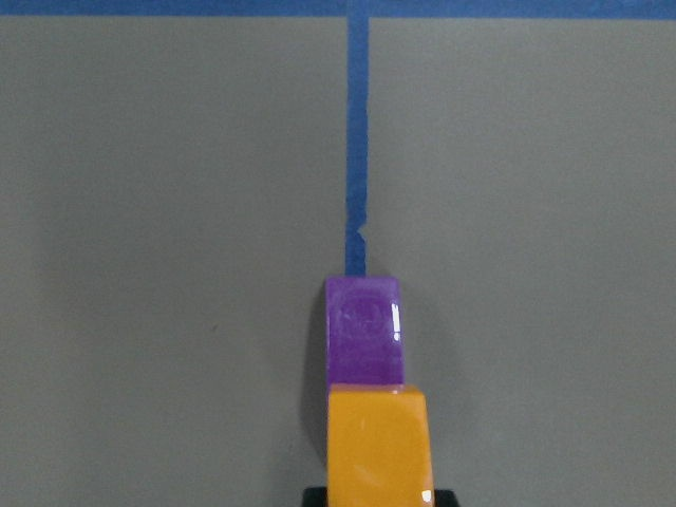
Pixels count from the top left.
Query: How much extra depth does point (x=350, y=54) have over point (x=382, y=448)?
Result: 7.8 cm farther.
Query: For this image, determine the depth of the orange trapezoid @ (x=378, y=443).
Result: 14.9 cm.
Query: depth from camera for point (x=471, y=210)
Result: Its depth is about 22.8 cm.
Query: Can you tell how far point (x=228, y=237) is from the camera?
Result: The depth is 22.7 cm.
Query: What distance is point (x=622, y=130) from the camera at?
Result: 22.7 cm or so.
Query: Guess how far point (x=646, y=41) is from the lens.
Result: Looks like 22.7 cm.
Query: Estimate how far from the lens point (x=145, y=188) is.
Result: Somewhere near 22.7 cm.
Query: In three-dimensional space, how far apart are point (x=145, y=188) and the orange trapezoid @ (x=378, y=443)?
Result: I'd say 15.5 cm.
